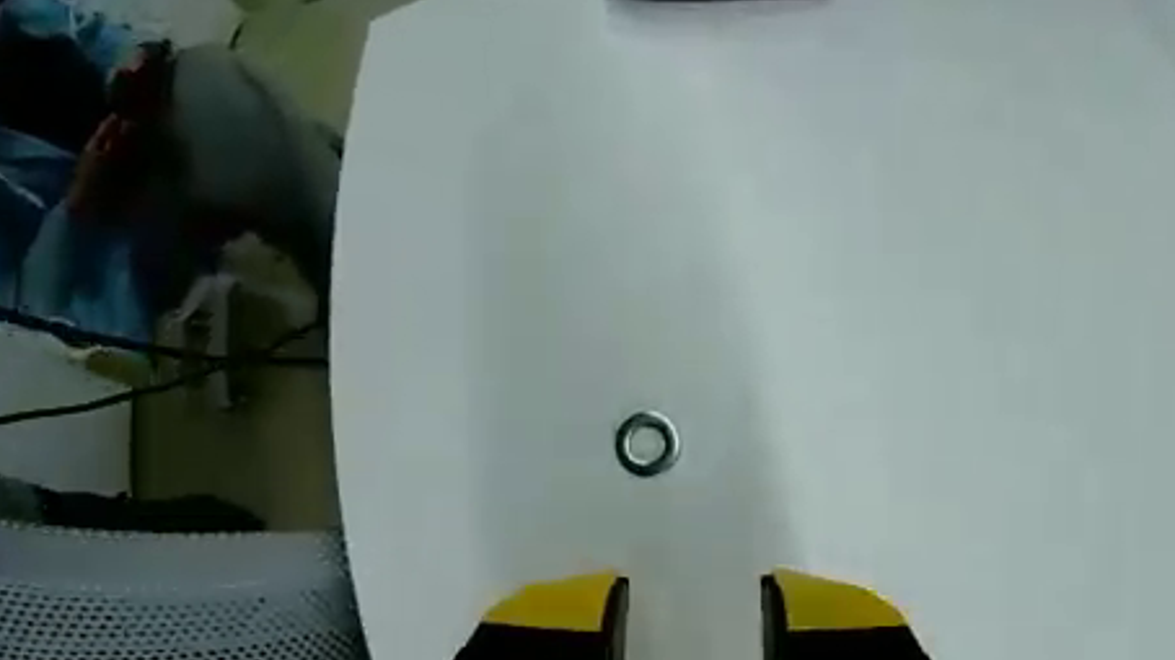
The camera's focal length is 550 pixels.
Any idea how wide the washer is? -> approx. 2.0 centimetres
What's the distance to the white counter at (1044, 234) from the camera position? -> approx. 17.4 centimetres
Q: distance between the washer at (645, 443) and the white counter? -> approx. 17.0 centimetres
